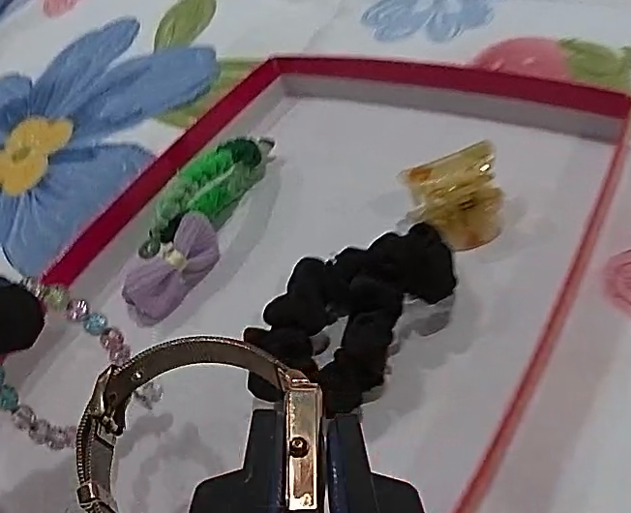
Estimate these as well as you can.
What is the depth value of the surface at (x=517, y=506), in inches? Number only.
6.4
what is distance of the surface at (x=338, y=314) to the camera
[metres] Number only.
0.215
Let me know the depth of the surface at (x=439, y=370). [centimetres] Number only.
20.3
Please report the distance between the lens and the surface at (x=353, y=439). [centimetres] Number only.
10.9
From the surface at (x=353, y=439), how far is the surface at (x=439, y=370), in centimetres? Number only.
10.1
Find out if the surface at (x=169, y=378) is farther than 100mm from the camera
yes
